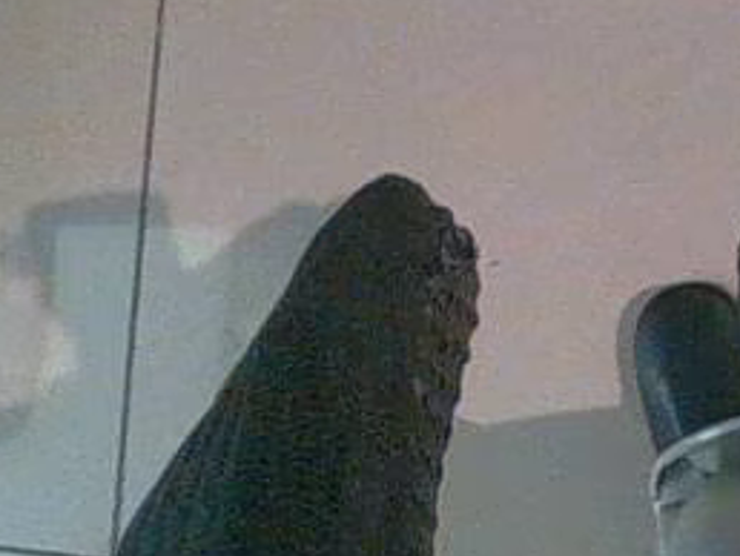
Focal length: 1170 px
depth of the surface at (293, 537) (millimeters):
65
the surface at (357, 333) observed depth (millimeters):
78
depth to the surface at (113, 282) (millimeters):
723
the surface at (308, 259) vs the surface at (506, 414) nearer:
surface at (308, 259)
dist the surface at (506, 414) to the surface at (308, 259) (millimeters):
596
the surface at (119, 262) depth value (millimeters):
721
